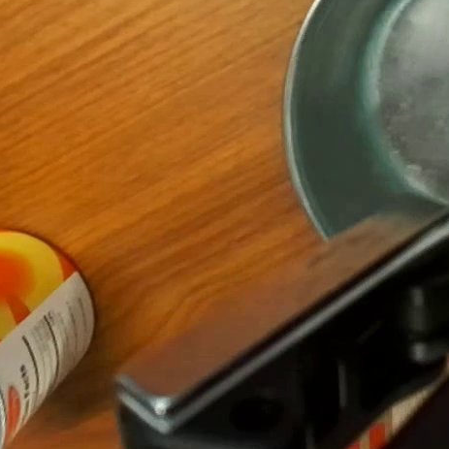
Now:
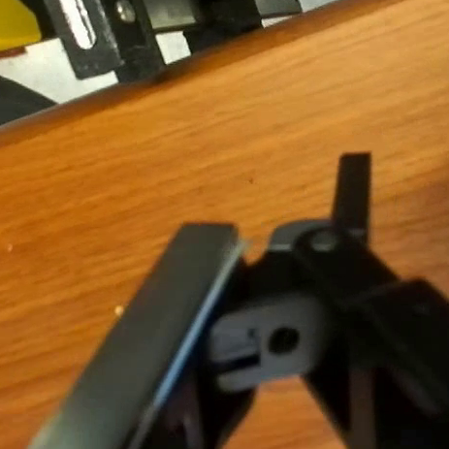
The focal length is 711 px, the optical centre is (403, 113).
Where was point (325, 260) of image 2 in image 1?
on the gripper
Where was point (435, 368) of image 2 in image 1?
on the gripper
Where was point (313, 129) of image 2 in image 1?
out of view
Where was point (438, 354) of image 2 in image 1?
on the gripper
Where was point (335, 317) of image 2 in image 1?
on the gripper
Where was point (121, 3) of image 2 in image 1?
out of view
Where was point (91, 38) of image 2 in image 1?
out of view
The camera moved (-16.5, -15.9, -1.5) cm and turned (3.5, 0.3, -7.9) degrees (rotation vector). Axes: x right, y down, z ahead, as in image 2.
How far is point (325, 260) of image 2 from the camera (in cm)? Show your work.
Match in image 1: it moves with the camera, so can't triangulate
Estimated depth: about 11.5 cm
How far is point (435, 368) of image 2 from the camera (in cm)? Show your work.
Match in image 1: it moves with the camera, so can't triangulate
Estimated depth: about 8.4 cm
